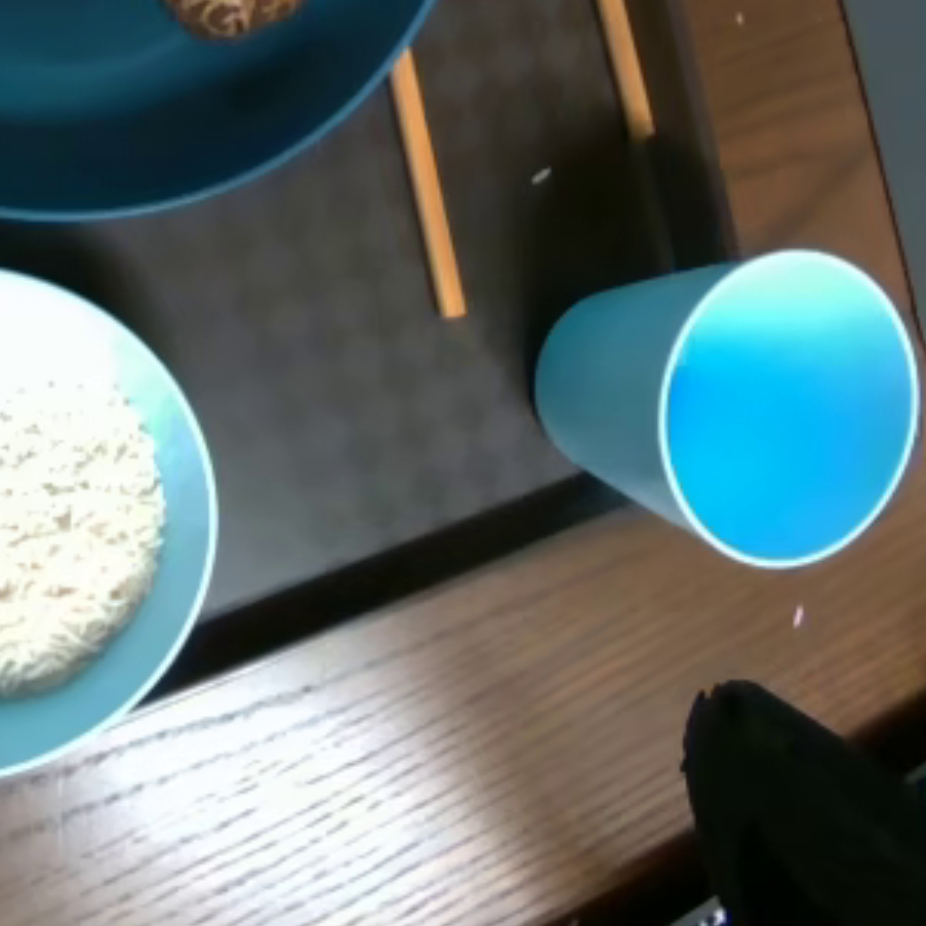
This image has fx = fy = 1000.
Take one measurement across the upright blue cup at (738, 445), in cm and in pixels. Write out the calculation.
Real size ~ 7.7 cm
Opposite edges: (699, 267), (766, 568)
Size in the image = sqrt((766 - 699)**2 + (568 - 267)**2) = 308 px
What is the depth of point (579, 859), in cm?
33.4
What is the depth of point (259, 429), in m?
0.29
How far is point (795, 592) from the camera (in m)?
0.35
